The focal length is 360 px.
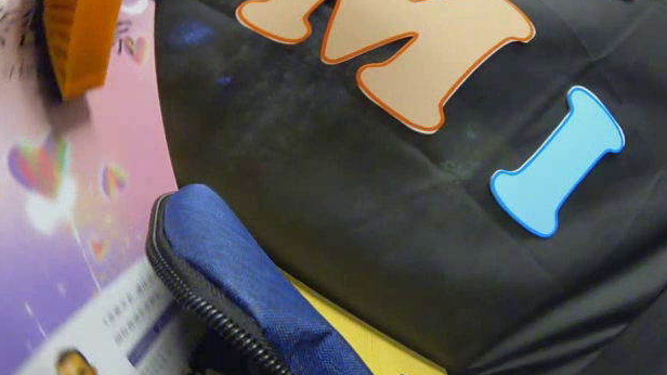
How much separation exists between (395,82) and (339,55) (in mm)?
98

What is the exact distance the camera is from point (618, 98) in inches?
19.03

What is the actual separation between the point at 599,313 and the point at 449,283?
37.1 centimetres

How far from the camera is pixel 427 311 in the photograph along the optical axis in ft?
1.904

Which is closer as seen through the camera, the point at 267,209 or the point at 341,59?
the point at 341,59

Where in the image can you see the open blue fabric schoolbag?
(249, 298)

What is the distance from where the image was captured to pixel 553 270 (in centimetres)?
53.7

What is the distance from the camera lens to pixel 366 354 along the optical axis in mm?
515

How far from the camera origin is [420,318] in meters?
0.585

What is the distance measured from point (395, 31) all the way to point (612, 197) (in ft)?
1.691

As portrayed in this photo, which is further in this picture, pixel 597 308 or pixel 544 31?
pixel 597 308

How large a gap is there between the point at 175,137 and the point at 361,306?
48.3 centimetres

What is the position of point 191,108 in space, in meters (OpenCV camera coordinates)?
(-0.244, -0.164, 0.555)

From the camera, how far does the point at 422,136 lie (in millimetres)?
521

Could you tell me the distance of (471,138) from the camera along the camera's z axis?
0.514 meters

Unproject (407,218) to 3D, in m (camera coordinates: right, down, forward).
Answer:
(0.119, 0.055, 0.549)

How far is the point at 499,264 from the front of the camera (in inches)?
21.50
